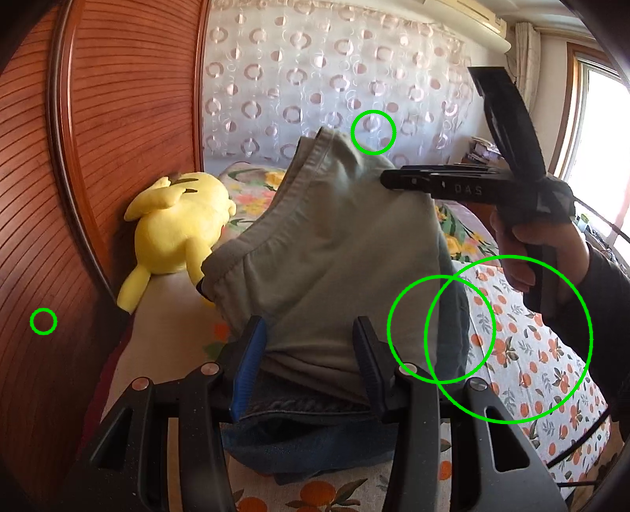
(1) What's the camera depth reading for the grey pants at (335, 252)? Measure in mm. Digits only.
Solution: 143
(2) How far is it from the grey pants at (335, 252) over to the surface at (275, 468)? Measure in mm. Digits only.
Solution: 127
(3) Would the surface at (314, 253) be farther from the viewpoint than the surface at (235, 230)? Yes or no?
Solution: No
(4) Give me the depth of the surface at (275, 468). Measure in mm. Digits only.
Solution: 91
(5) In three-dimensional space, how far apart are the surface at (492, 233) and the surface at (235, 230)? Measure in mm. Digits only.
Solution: 1845
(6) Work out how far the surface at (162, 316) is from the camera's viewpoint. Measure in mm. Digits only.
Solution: 433
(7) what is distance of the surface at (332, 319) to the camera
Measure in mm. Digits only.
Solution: 122
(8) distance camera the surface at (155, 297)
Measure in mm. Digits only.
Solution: 459
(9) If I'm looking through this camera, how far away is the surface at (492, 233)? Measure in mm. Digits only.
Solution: 1500
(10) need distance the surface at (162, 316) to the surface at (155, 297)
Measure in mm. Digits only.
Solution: 57
